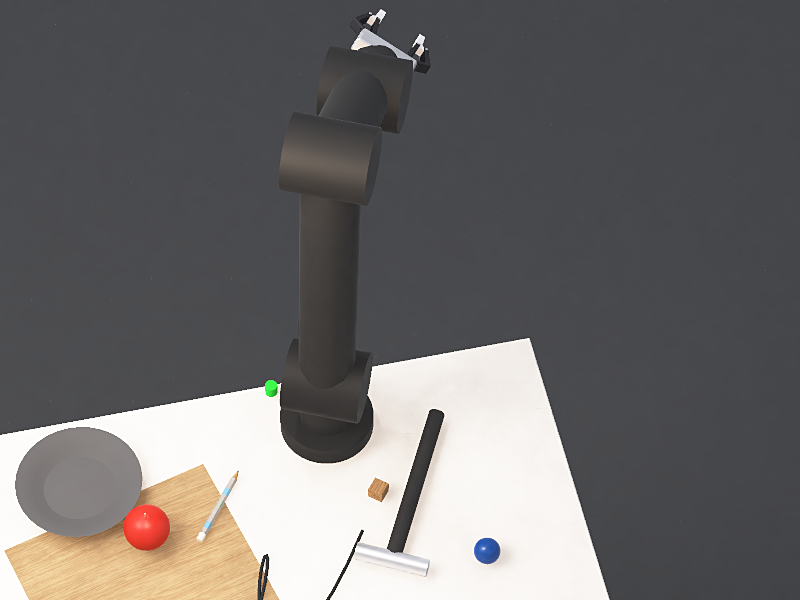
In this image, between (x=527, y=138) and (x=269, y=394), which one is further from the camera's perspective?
(x=527, y=138)

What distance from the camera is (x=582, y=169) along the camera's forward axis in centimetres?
555.0

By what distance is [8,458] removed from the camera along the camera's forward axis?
409.5 cm

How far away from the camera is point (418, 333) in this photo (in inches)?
209.32

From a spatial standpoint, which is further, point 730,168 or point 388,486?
point 730,168

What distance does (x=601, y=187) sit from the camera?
5.525m

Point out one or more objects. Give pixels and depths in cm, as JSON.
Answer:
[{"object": "block", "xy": [378, 489], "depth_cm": 405.0}, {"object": "hammer", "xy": [407, 509], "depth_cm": 402.9}]

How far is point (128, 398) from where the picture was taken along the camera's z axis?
522.0 cm

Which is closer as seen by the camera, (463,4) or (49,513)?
(49,513)

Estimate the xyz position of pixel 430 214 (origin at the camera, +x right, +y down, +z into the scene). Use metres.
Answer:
(0.062, -0.174, 5.479)

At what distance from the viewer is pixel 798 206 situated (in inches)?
216.84

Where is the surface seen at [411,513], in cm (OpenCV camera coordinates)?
(1.7, 31.9, 403.0)

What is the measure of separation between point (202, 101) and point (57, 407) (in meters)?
0.793

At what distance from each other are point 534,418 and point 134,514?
0.638 meters

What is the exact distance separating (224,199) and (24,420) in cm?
64.4

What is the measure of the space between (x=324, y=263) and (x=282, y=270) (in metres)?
1.654

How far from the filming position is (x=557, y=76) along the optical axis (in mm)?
5686

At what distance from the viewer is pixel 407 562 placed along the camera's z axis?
156.66 inches
